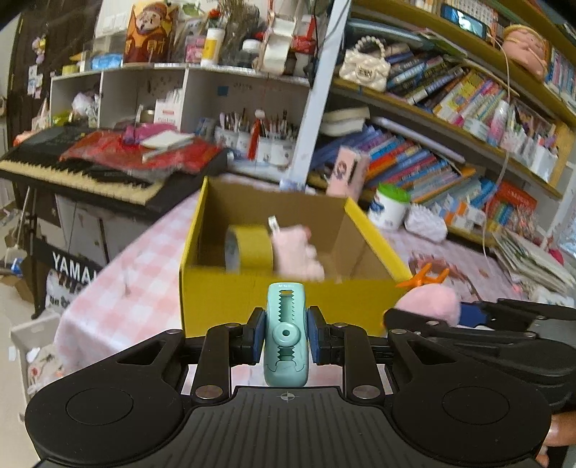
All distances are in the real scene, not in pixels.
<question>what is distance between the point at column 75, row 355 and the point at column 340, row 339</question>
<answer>Roughly 39.4 centimeters.</answer>
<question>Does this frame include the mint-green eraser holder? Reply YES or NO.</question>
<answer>YES</answer>
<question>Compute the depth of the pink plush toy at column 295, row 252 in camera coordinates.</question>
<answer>I'd estimate 35.4 centimeters.</answer>
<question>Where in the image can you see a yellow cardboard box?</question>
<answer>column 240, row 298</answer>
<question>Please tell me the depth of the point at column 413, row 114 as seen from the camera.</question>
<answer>Its depth is about 65.1 centimeters.</answer>
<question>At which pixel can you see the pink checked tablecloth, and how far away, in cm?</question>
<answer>column 137, row 284, 32.1 centimeters</answer>
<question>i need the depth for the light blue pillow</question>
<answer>This photo doesn't show any light blue pillow.</answer>
